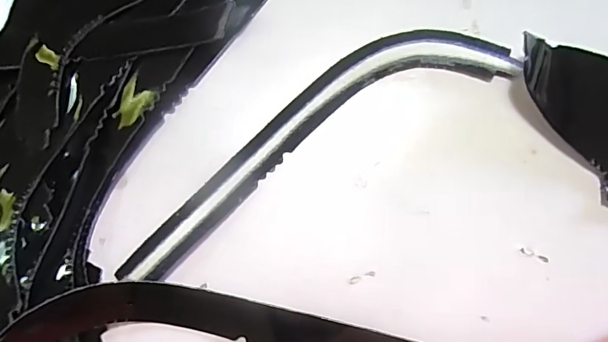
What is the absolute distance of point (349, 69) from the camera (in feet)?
0.644

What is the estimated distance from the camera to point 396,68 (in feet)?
0.639

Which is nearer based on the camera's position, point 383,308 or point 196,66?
point 383,308

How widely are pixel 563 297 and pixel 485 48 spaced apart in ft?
0.376

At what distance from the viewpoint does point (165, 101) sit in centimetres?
19.9

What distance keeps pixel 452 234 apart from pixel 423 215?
1.5 cm

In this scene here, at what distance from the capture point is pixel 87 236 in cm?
18.9

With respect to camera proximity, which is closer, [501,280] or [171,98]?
[501,280]

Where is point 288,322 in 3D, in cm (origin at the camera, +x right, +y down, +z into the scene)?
(-0.7, 6.5, 17.8)

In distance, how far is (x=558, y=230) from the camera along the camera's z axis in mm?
177

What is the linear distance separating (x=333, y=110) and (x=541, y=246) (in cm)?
10.8

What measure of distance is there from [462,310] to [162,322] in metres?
0.130

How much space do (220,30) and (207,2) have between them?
0.019 meters

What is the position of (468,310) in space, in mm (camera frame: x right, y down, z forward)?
(69, 59, 174)

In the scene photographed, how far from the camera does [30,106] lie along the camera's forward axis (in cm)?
19.3

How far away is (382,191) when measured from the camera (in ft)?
0.607

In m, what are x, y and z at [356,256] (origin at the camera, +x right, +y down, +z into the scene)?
(0.023, 0.038, 0.182)

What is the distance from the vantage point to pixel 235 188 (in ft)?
0.619

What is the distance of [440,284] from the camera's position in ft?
0.579

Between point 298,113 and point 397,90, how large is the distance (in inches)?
1.87
